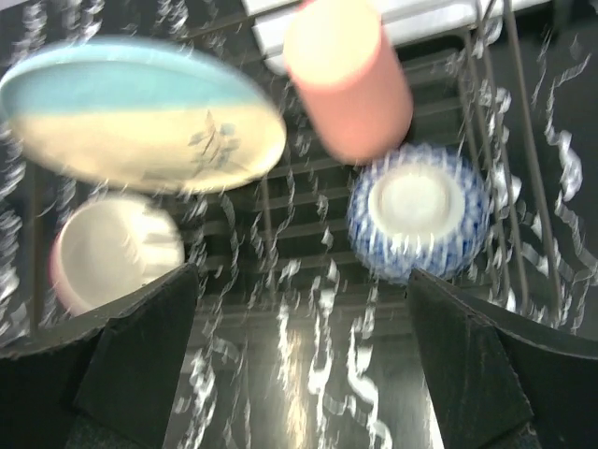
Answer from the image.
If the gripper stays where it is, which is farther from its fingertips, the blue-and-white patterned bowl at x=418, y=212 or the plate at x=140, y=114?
the plate
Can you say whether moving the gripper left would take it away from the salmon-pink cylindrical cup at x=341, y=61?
yep
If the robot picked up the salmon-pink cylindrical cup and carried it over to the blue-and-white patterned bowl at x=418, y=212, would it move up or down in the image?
down
